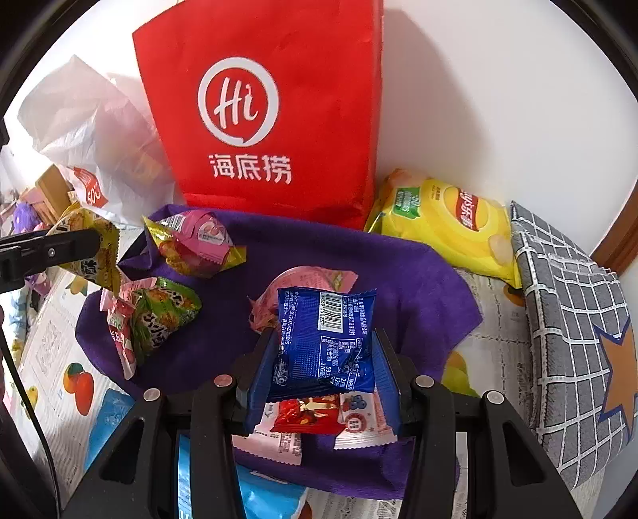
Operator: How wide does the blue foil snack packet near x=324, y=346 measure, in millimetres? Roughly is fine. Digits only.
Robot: 41
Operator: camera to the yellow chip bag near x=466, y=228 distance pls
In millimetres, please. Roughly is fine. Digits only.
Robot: 225
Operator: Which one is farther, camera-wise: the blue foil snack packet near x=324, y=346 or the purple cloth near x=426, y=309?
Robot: purple cloth
